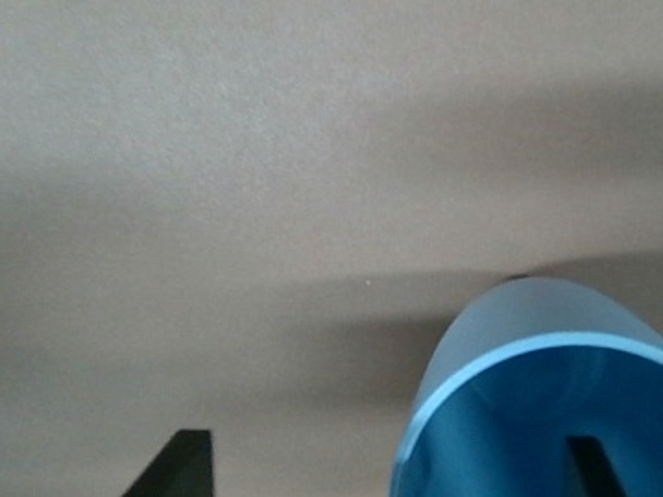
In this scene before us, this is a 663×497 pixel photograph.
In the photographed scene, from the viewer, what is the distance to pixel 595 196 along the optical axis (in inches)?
9.09

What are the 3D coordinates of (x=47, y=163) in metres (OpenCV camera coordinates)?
(-0.098, -0.030, 0.263)

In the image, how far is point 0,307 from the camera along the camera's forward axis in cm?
27.7

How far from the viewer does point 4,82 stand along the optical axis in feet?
0.852

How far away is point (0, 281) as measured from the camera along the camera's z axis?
0.275 m

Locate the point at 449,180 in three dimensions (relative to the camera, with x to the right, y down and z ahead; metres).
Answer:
(0.040, -0.023, 0.239)

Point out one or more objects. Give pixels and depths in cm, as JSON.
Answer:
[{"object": "cup", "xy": [492, 484], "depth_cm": 20.2}]

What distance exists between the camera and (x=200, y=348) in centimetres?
26.6

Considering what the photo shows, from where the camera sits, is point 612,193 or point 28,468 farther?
point 28,468

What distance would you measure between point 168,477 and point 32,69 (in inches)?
6.75

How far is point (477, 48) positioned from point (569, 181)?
0.177 ft

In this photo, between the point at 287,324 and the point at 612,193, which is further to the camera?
the point at 287,324

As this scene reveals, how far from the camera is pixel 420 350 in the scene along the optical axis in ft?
0.825

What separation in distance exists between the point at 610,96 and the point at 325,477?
0.552ft

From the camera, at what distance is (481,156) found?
0.772 ft

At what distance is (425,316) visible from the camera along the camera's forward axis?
24.9 cm

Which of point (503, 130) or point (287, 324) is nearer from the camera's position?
point (503, 130)

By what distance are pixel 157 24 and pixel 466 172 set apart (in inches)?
4.52
